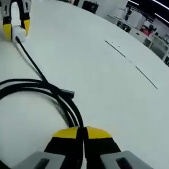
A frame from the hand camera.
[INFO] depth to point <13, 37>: 8.1 in.
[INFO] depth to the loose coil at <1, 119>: 4.1 in.
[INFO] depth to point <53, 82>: 7.2 in.
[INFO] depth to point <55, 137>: 3.3 in.
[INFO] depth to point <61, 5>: 37.0 in.
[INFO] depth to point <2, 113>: 4.3 in.
